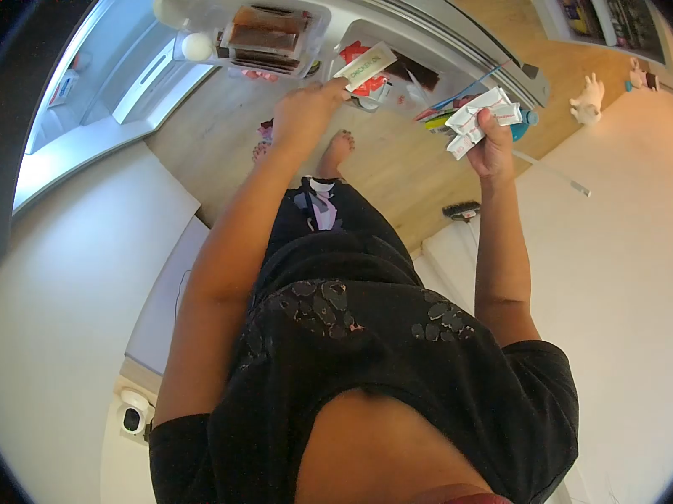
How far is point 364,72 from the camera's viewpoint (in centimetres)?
31.8

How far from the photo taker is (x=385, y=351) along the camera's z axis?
169mm

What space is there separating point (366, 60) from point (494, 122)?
206 millimetres

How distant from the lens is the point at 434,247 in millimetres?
1417

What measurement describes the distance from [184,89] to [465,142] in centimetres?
101.8

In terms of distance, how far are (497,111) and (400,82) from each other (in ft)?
0.58

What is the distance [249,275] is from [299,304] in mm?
99

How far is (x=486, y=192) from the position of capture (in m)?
0.32

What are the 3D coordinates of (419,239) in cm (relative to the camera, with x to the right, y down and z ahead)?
(47.5, -7.3, 142.7)

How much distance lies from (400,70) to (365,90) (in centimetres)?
6.8

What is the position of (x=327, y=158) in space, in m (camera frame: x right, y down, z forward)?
(-0.042, -0.400, 1.056)

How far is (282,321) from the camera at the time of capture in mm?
174

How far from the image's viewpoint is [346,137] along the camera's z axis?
1033 millimetres

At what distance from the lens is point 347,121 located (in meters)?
1.01

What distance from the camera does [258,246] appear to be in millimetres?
273

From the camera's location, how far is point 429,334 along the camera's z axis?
0.605ft

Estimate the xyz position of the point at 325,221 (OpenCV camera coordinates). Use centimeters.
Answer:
(-2.6, -7.4, 63.2)
